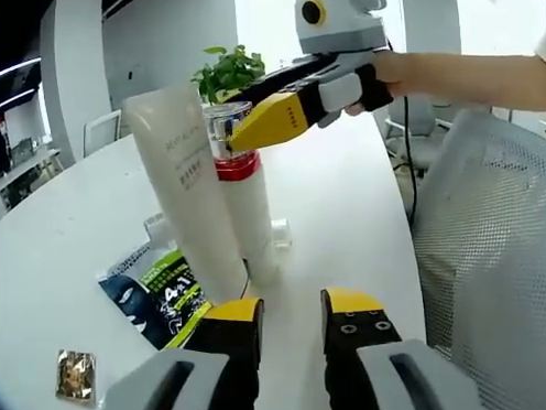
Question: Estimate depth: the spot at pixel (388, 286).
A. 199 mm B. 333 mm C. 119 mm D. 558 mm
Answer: A

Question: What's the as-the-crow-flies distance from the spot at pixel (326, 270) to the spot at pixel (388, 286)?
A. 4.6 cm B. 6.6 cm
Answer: B

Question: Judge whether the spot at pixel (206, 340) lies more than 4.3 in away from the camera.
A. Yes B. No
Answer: B

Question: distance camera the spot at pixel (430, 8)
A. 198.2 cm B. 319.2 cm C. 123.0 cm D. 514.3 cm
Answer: C

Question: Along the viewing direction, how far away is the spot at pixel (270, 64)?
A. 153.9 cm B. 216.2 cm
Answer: B

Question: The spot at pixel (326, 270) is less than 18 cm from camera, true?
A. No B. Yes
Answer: A

